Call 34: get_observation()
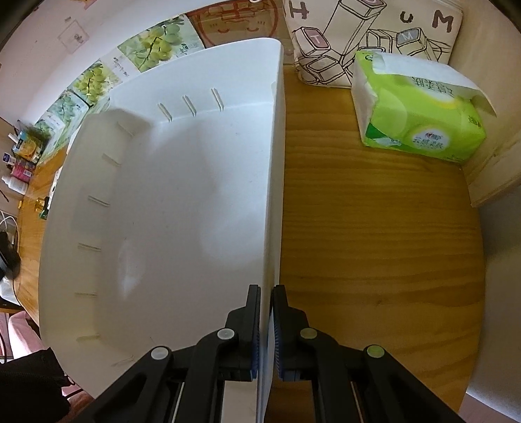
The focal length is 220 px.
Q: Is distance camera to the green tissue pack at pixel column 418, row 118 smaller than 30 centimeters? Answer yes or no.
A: Yes.
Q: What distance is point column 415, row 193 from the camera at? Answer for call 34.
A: 16.7 centimeters.
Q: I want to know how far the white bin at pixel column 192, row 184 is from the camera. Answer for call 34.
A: 20.9 centimeters.
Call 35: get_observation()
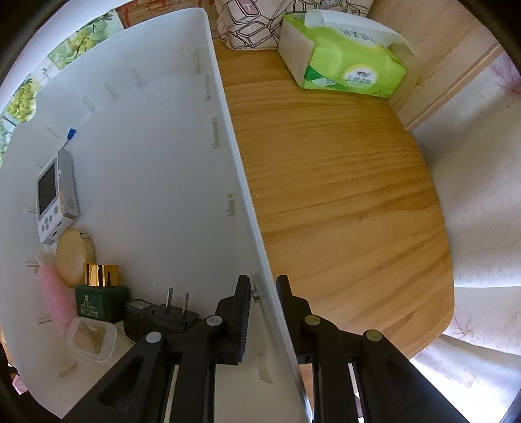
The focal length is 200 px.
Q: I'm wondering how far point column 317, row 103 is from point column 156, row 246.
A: 27.4 centimeters.
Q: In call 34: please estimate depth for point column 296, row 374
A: 5.7 centimeters.
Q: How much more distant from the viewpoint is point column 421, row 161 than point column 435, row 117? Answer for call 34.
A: 4.7 centimeters.
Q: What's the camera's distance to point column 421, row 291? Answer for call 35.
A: 22.0 centimeters.
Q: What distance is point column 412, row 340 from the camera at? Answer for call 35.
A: 21.0 centimeters.
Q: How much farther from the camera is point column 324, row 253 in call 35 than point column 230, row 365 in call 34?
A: 15.4 centimeters.
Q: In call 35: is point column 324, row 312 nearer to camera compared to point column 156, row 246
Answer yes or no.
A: No.
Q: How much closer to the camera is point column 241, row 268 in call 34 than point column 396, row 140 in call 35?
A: 7.8 centimeters.
